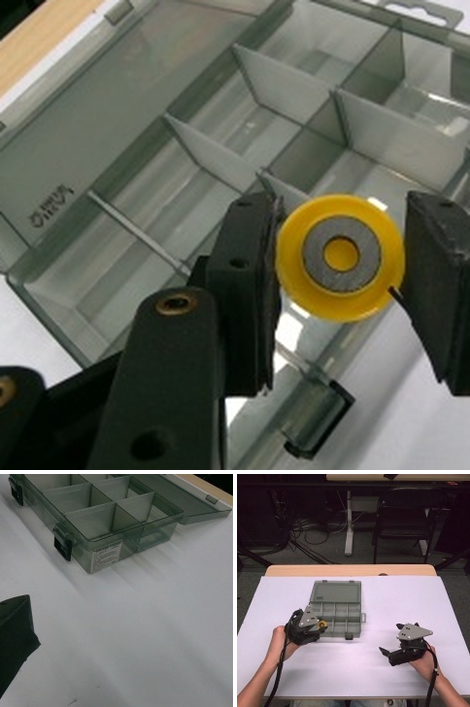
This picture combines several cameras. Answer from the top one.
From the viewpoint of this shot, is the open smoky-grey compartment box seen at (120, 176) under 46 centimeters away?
Yep
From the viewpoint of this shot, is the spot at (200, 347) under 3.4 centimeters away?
Nope
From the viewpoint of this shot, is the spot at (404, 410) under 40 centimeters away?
Yep
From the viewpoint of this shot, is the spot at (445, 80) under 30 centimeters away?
Yep
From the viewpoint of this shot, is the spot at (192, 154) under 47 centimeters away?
Yep
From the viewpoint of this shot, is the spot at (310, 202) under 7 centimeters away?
Nope
